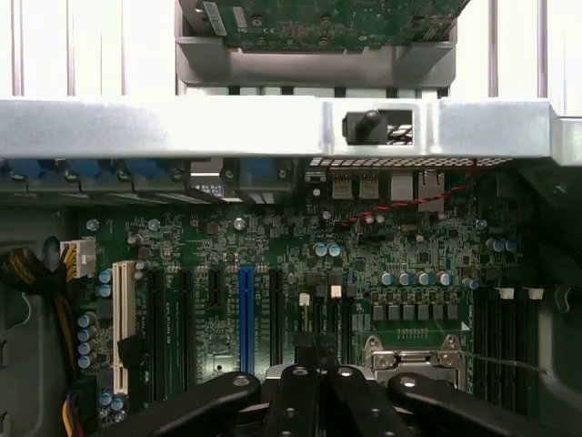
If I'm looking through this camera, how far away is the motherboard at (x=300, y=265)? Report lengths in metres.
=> 0.249 meters
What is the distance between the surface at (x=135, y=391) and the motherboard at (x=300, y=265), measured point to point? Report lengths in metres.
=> 0.139 meters
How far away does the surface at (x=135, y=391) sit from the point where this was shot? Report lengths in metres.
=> 0.237 meters
